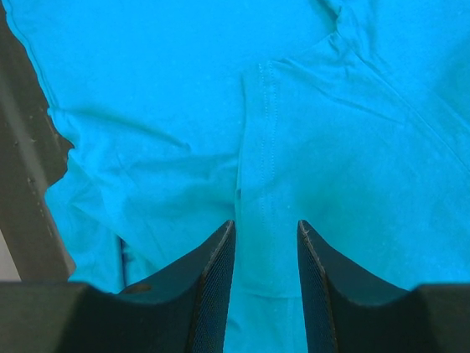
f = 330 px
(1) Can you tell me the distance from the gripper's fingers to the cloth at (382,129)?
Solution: Around 10.7 cm
